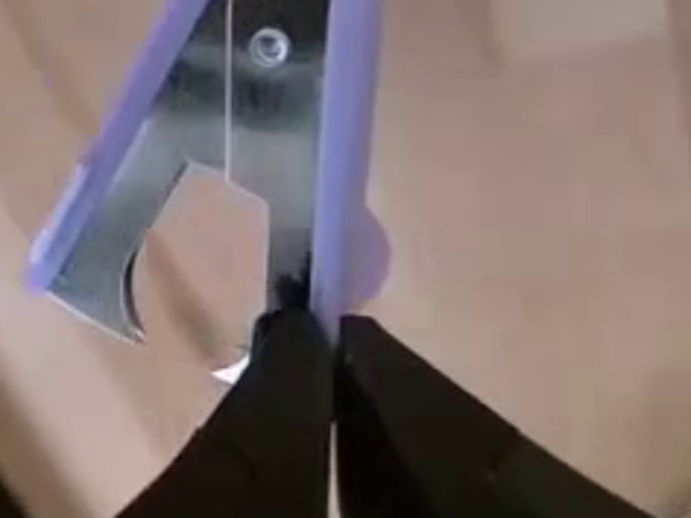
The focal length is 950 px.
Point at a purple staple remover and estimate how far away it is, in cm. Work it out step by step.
Location: (250, 89)
Endpoints: (124, 85), (375, 223)
Apparent size = √((375 - 124)² + (223 - 85)²) = 286 px
Physical size ≈ 3.4 cm
Depth = focal length × physical size / apparent size = 950 × 3.4 / 286 = 11.3 cm
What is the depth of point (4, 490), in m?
0.22
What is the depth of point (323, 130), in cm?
10.6
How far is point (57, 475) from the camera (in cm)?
21.4
